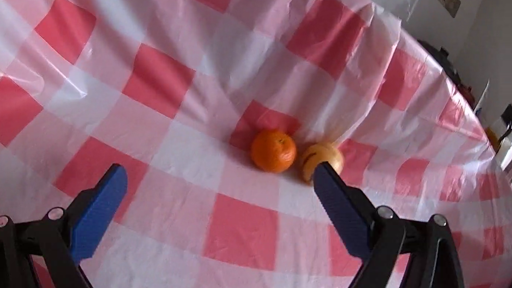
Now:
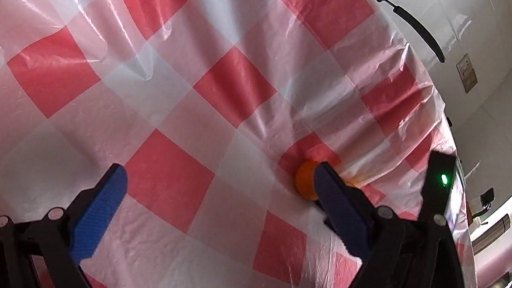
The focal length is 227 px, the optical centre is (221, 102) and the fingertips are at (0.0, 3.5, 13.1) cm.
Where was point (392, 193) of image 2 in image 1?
[384, 143]
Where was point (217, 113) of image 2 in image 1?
[150, 110]
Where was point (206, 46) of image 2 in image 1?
[122, 52]
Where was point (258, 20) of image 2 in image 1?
[151, 12]
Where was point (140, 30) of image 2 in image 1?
[65, 57]
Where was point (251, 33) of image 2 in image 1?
[151, 26]
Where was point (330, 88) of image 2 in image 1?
[246, 49]
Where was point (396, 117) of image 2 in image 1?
[340, 54]
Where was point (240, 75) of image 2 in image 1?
[156, 67]
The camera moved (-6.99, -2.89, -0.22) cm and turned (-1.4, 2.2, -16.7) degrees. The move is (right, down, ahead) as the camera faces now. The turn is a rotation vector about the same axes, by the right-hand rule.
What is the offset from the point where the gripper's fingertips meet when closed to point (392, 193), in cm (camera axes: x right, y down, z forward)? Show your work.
In image 1: (384, 143)
Lens distortion: too large to triangulate
Depth by eye ≈ 21.9 cm
Right of the camera ≈ 22.6 cm
Down from the camera ≈ 12.2 cm
Offset = (right, down, depth) - fingertips = (22.6, 12.2, 21.9) - (0.0, 3.5, 13.1) = (22.6, 8.7, 8.8) cm
If I closed now, would that point be between the fingertips? no
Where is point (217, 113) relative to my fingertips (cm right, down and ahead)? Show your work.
In image 1: (150, 110)
Lens distortion: small
Without the rotation = (150, 110) rotated by (1.4, -2.2, 16.7) degrees = (142, 82)
Disparity in x = 142 - 217 = -75 px
Pixels from centre = 142 - 221 = -79 px
Depth = (focal length * move right - pixels from centre * move ahead) / disparity = (227 * (-6.99) - (-79) * (-0.22)) / (-75) = (-1586.73 - 17.38) / (-75) = -1604.11 / (-75) = 21.4 cm
Right of the camera = (x - centre x) * depth / focal length = (217 - 221) * 21.4 / 227 = -0.4 cm
Down from the camera = (y - centre y) * depth / focal length = (113 - 102) * 21.4 / 227 = 1.0 cm
Offset = (right, down, depth) - fingertips = (-0.4, 1.0, 21.4) - (0.0, 3.5, 13.1) = (-0.4, -2.5, 8.3) cm
If I closed now, would that point be between the fingertips? no
